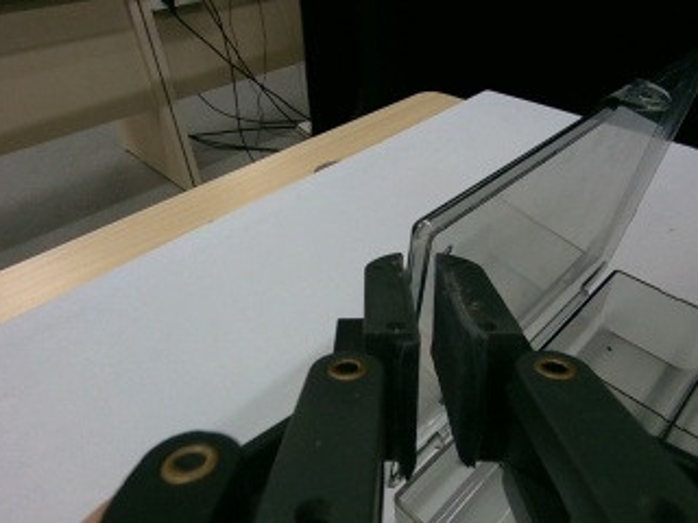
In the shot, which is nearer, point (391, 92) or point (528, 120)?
point (528, 120)

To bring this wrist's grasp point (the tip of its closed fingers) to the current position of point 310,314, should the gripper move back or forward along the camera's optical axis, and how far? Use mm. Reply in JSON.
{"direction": "forward", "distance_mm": 202}

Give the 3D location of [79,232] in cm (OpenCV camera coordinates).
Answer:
(-96.4, -10.6, 176.2)

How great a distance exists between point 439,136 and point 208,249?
27.8 centimetres

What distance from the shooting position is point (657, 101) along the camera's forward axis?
0.619ft

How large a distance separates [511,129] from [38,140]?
146.1cm

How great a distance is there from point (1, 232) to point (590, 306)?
2.08 m

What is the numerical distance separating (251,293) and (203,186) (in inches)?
8.25

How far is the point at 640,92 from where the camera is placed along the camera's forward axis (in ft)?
0.58

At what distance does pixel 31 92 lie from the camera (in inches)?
54.33

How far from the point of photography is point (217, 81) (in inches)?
66.71

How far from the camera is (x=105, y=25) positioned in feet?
4.60

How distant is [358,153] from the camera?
49.1 cm

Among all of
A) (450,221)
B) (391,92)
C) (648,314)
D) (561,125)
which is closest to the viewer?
(450,221)

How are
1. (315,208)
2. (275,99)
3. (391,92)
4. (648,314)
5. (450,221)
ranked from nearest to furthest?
(450,221), (648,314), (315,208), (391,92), (275,99)

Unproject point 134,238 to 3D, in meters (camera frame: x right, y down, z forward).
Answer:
(-0.190, -0.020, 0.434)

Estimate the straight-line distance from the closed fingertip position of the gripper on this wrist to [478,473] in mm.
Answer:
151

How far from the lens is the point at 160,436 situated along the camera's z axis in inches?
9.98

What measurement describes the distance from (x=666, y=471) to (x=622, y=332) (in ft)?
0.86

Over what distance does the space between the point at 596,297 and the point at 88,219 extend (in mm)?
1933

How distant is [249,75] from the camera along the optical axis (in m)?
1.74

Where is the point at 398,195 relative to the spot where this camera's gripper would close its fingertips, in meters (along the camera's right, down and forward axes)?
(0.027, -0.067, 0.310)

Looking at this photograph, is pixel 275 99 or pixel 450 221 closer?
pixel 450 221

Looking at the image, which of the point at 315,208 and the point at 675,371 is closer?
the point at 675,371

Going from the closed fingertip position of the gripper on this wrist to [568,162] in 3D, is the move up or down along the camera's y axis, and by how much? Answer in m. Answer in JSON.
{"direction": "up", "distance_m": 0.043}

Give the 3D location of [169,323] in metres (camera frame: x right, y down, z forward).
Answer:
(-0.117, 0.041, 0.318)

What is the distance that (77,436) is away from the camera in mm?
258
